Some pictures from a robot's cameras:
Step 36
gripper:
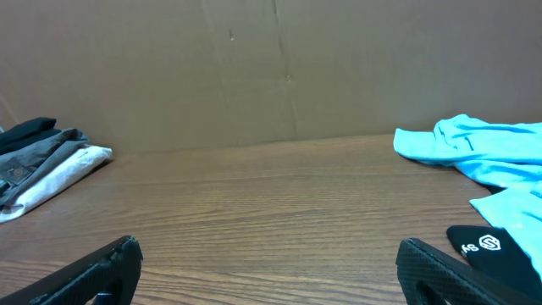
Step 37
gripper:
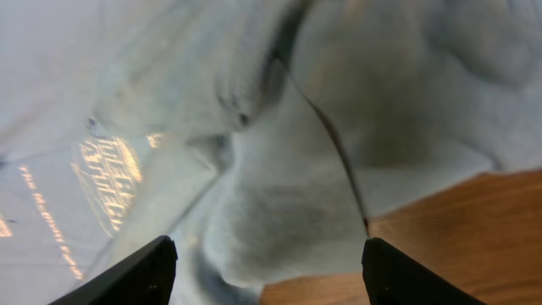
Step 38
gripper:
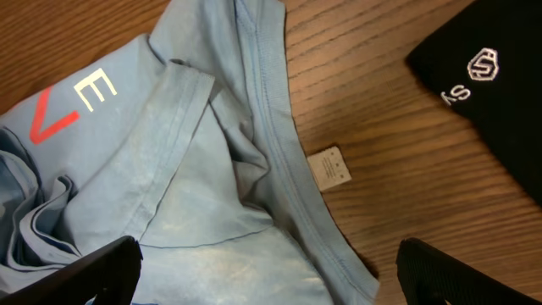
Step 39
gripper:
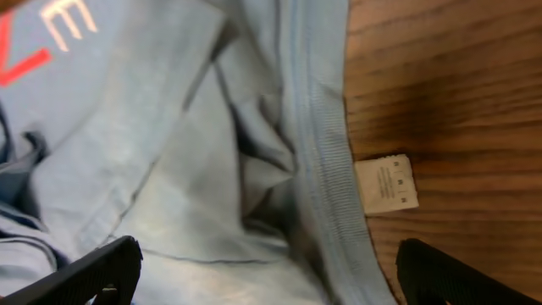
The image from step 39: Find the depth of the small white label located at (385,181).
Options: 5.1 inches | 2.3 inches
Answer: 5.1 inches
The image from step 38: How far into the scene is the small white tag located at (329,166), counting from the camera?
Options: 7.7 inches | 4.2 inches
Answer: 7.7 inches
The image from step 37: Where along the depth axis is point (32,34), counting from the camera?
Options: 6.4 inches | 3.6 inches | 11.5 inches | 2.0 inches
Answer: 6.4 inches
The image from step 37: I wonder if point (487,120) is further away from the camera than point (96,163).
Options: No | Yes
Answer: No
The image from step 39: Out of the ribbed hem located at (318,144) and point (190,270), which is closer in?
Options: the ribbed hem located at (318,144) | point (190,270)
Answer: the ribbed hem located at (318,144)
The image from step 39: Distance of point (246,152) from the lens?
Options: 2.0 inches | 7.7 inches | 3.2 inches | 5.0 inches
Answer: 5.0 inches
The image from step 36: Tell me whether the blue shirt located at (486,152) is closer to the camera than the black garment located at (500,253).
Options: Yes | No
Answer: No
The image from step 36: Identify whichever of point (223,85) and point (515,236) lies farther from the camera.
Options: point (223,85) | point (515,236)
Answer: point (223,85)
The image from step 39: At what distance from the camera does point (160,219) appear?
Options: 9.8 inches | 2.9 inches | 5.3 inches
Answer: 5.3 inches
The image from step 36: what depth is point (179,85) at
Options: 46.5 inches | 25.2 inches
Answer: 25.2 inches
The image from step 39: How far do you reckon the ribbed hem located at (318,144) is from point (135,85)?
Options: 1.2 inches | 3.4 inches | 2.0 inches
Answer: 3.4 inches
